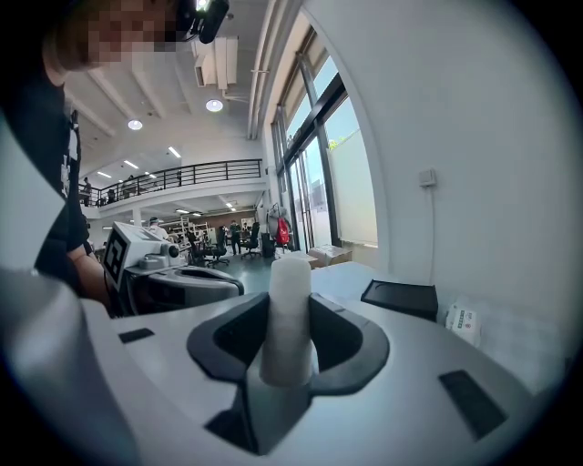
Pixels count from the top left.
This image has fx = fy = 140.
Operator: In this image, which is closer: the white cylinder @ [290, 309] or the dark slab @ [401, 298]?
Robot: white cylinder
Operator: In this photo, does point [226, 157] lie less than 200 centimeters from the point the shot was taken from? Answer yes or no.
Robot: No.
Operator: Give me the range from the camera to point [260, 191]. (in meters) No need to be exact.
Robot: 5.04
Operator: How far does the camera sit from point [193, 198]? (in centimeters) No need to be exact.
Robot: 431
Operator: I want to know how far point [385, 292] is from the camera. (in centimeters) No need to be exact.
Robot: 41
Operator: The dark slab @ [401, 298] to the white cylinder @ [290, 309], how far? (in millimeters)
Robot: 479
